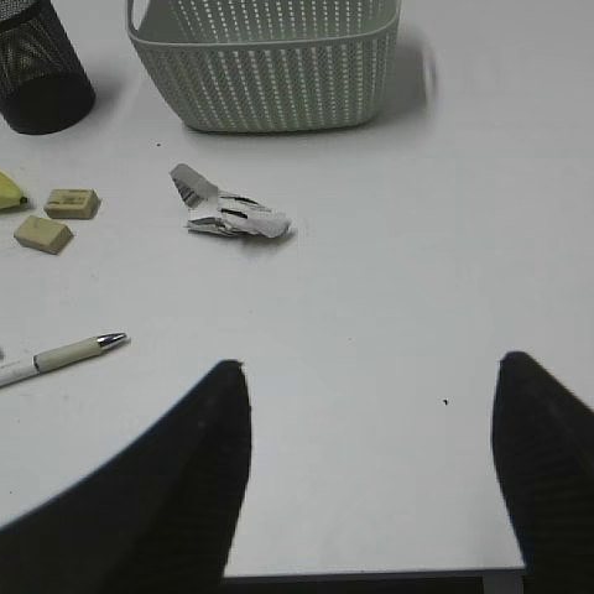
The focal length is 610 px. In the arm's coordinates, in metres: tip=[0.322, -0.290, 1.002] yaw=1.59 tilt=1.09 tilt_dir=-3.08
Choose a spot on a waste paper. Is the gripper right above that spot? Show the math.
Waste paper: at (229, 210)
Spot straight below the gripper: below the image
Error right in the image ≈ -0.114 m
Error up in the image ≈ 0.255 m
Image right, in the arm's axes = (cos(yaw), sin(yaw)) = (cos(1.59), sin(1.59)) = (-0.019, 1.000)
Image up, in the arm's axes = (-sin(yaw), cos(yaw)) = (-1.000, -0.019)
Move = error right × image right + error up × image up = -0.114 × (-0.019, 1.000) + 0.255 × (-1.000, -0.019) = (-0.253, -0.119) m
Goal = tip + move = (0.322, -0.290) + (-0.253, -0.119) = (0.069, -0.409) m
Distance to move = √((-0.253)² + (-0.119)²) = 0.280 m
Lined up (within 0.02 m)? 0.280 ≥ 0.02, so no
